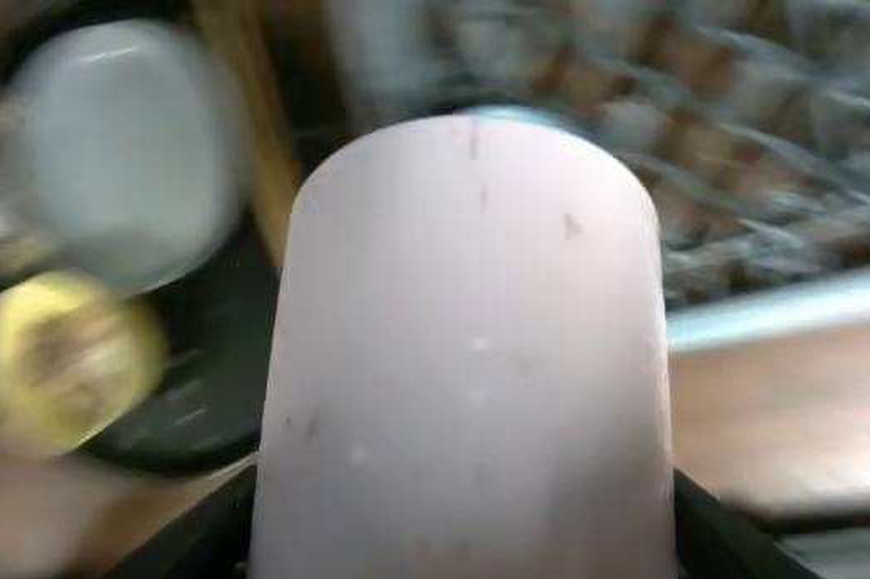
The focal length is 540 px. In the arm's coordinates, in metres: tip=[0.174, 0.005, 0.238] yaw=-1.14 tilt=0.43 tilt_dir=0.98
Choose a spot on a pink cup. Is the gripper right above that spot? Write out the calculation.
Pink cup: pixel (470, 336)
Going straight down, the gripper lands at: (542, 329)
Error right in the image ≈ 0.010 m, after correcting for the viewing angle (in raw pixels, the point is left of the landing spot)
Error up in the image ≈ 0.033 m
Image right, in the arm's axes = (cos(yaw), sin(yaw)) = (cos(-1.14), sin(-1.14)) = (0.418, -0.909)
Image up, in the arm's axes = (-sin(yaw), cos(yaw)) = (0.909, 0.418)
Move = error right · image right + error up · image up = 0.010 · (0.418, -0.909) + 0.033 · (0.909, 0.418) = (0.034, 0.005) m
Goal = tip + move = (0.174, 0.005) + (0.034, 0.005) = (0.208, 0.010) m
Distance to move = √(0.034² + 0.005²) = 0.034 m
Lined up (within 0.02 m)? 0.034 ≥ 0.02, so no
